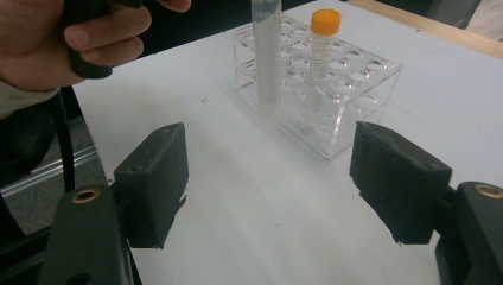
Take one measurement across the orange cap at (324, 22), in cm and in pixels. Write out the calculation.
Actual size: about 2.0 cm
Edges: (311, 22), (339, 22)
Apparent size = 339 - 311 = 28 px
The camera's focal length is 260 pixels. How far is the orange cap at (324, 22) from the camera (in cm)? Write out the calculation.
Depth = focal length * actual size / apparent size = 260 * 2.0 / 28 = 18.6 cm
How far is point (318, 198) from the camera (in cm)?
22.3
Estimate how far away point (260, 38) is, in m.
0.150
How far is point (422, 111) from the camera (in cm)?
28.9
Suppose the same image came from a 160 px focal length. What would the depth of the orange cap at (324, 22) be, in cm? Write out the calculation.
Depth = focal length * actual size / apparent size = 160 * 2.0 / 28 = 11.4 cm
